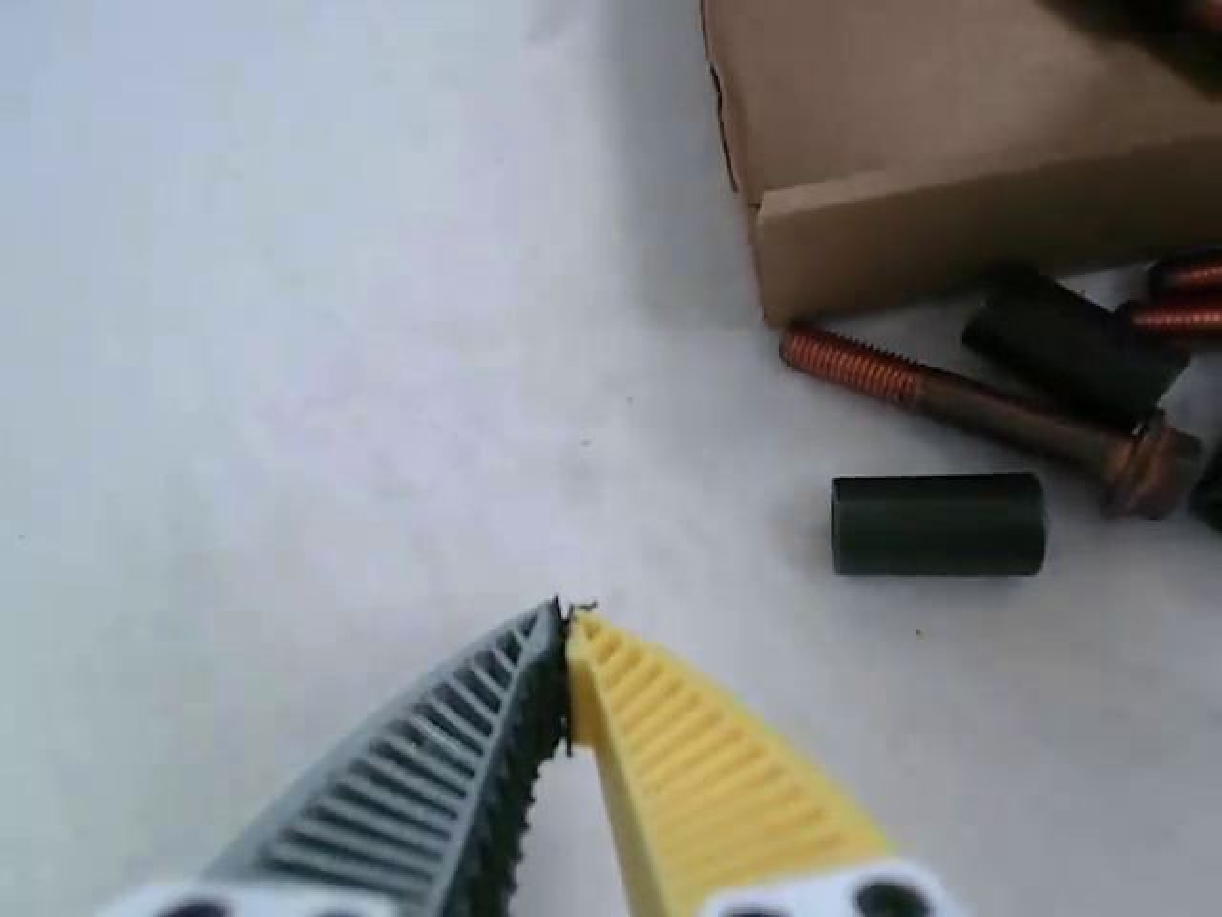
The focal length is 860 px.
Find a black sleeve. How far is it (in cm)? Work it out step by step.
Position in the image: (936, 526)
Edge pixels: (938, 476), (938, 575)
Apparent span = 575 − 476 = 99 px
Actual span ≈ 1.8 cm
Distance = focal length × actual span / apparent span = 860 × 1.8 / 99 = 15.6 cm
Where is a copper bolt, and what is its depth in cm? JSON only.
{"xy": [974, 402], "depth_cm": 16.2}
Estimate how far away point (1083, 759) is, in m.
0.142
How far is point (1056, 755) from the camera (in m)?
0.143
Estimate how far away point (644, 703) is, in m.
0.109
